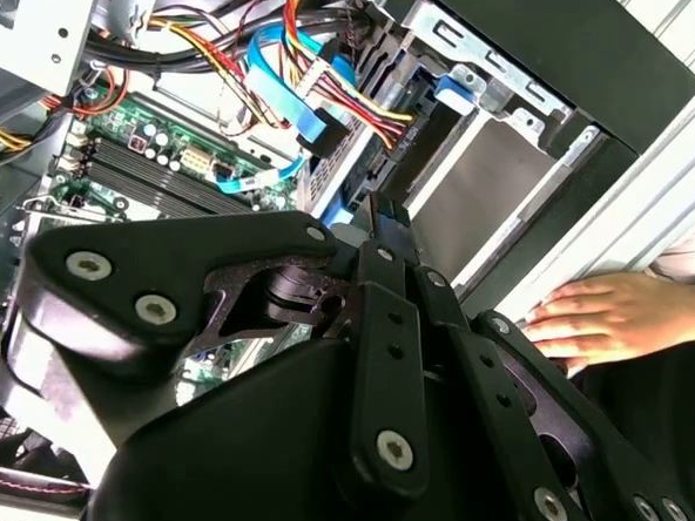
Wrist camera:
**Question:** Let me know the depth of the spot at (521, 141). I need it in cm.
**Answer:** ~26.7 centimeters

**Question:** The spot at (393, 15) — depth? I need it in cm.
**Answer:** ~16.6 centimeters

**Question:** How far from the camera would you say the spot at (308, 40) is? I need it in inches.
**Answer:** ~8.5 inches

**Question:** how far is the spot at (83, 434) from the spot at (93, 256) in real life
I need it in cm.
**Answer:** ~2.7 centimeters

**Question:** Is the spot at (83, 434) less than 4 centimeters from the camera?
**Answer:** no

